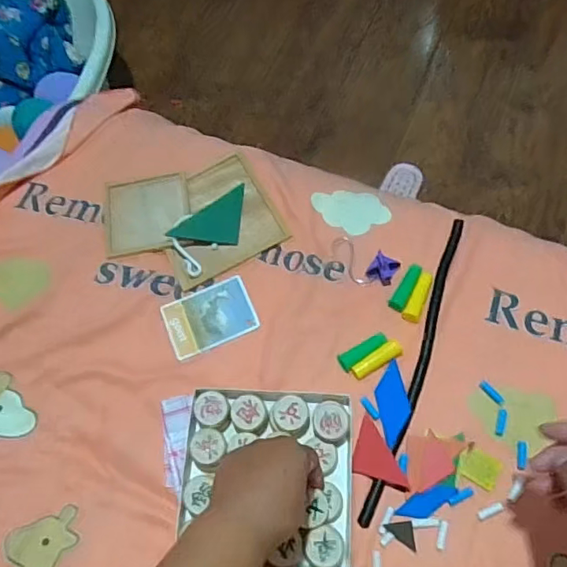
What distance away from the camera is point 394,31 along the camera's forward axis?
1.433 meters

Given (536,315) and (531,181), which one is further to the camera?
(531,181)

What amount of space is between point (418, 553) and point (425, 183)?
2.884ft

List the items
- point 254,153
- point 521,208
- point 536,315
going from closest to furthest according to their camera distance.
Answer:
1. point 536,315
2. point 254,153
3. point 521,208

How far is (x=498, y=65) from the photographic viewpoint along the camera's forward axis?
4.410 ft

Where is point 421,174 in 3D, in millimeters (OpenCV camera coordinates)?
(310, -245, 1182)

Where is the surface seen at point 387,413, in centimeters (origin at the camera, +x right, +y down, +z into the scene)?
(10.6, 13.4, 54.1)

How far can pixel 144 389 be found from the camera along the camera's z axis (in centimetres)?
57.5

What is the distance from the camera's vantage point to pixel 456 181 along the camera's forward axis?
120.7 centimetres

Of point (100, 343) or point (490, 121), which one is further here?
point (490, 121)

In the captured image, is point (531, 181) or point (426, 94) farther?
point (426, 94)

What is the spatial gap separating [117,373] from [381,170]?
2.752ft

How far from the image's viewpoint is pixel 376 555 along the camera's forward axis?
492 mm

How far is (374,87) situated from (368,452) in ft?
3.559

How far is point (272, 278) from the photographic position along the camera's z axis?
0.618m

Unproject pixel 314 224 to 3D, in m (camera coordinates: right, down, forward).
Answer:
(0.038, -0.072, 0.642)

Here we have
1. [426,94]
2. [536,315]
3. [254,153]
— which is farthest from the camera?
[426,94]

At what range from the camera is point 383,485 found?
51.4cm

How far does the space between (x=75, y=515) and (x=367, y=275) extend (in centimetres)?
39.7

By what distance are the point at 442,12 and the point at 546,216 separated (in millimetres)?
703

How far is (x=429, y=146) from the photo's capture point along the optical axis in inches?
49.02

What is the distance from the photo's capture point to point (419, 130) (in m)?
1.272

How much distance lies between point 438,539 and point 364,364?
0.588 feet
